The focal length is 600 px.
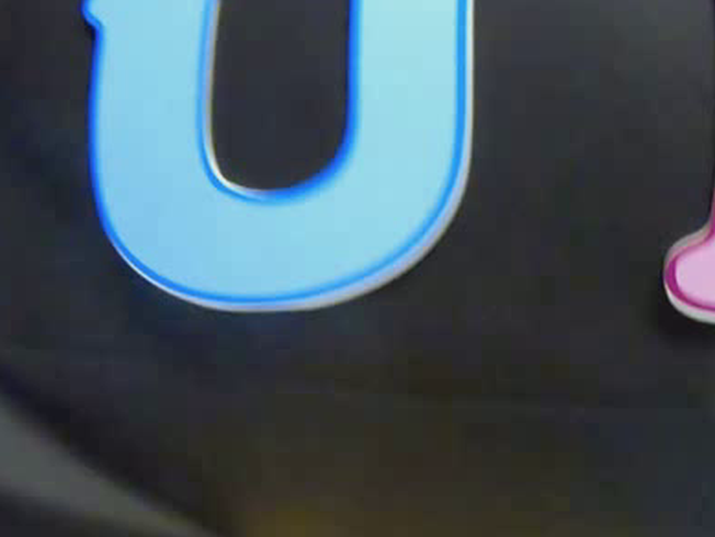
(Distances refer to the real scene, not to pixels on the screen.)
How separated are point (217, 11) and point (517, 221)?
265mm

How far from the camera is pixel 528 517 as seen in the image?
0.369m

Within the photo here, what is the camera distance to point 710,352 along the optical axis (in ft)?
0.929

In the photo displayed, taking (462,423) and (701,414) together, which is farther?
(462,423)

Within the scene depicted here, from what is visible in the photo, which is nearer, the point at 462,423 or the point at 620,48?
the point at 620,48

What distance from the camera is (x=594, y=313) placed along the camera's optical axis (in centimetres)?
30.6

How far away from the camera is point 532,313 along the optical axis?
32.1 centimetres

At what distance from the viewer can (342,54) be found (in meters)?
0.336

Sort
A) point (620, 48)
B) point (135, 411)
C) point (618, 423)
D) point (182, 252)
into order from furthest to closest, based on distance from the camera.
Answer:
point (135, 411) > point (182, 252) > point (618, 423) > point (620, 48)

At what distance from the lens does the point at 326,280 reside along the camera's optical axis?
0.357 m

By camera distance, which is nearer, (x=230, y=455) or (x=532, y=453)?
(x=532, y=453)

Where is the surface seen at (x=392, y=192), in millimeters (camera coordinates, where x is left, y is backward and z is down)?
(-18, -333, -49)

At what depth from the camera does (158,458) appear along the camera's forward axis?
49.5cm

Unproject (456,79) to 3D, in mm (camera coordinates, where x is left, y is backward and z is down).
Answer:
(-47, -311, -119)

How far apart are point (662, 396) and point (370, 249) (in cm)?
20.0

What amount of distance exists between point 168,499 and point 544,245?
1.468ft

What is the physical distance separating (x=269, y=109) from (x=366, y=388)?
210 mm

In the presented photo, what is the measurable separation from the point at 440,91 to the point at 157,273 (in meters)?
0.241

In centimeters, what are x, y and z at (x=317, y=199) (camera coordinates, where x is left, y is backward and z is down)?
(2.6, -35.3, -4.6)

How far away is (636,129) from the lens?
278mm

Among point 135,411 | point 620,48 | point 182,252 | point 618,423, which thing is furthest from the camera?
point 135,411

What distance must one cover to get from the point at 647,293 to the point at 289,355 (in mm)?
235

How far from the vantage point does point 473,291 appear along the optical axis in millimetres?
332
